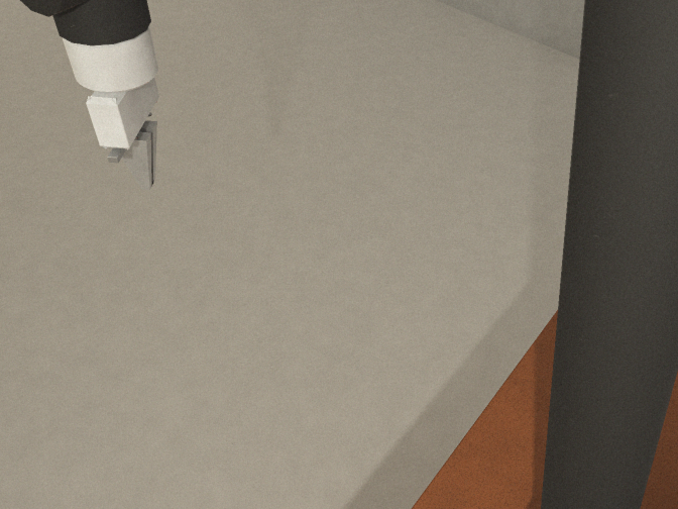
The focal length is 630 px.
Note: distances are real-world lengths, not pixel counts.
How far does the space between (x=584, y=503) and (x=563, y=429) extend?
67 millimetres

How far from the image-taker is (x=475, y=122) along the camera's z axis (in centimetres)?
266.2

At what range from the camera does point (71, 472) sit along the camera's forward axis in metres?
1.58

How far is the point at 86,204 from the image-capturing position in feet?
7.85

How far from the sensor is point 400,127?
104.98 inches

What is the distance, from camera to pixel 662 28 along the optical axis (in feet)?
0.71

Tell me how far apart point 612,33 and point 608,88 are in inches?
0.85

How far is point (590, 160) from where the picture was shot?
269 millimetres

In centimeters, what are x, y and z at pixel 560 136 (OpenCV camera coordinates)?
(91.3, -48.5, 254.4)

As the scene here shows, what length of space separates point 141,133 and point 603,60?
0.42 m

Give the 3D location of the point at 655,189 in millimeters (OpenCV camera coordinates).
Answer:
(132, -27, 255)

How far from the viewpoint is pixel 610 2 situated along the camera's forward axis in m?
0.23

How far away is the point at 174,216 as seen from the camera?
2.31m

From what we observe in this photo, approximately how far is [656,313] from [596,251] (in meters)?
0.04

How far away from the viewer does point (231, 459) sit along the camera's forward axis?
61.84 inches

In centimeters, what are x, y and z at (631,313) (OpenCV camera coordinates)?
(14.3, 2.9, 29.9)
